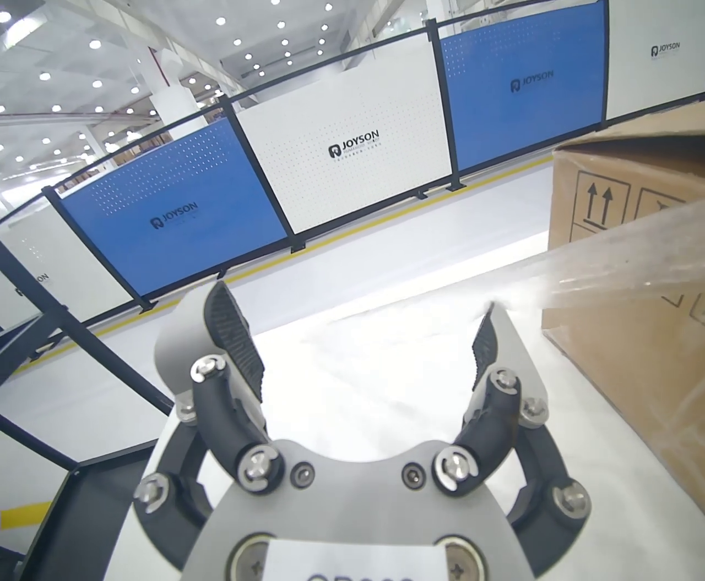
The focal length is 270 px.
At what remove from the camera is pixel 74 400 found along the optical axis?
1484mm

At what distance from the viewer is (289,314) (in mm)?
1566

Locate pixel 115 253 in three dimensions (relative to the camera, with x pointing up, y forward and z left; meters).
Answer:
(0.299, 2.014, 1.965)

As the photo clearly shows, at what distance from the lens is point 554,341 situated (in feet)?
0.733

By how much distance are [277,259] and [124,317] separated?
1571 millimetres

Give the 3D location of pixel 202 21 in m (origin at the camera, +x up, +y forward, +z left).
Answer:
(3.834, 3.387, 2.241)

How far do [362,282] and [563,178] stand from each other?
4.727ft

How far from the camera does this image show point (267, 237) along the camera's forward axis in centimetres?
225.3

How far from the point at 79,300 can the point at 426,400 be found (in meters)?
3.114

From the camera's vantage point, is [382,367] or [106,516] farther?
[106,516]

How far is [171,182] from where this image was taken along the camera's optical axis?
1.873 m

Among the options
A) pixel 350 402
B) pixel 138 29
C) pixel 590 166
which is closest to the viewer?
pixel 590 166

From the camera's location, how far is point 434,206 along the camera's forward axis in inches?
83.74

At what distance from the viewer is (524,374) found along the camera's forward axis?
87 millimetres

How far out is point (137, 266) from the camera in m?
2.110

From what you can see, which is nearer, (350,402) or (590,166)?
(590,166)

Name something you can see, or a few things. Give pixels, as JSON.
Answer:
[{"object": "white tag", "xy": [352, 559]}]

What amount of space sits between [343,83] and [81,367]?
279.7 centimetres
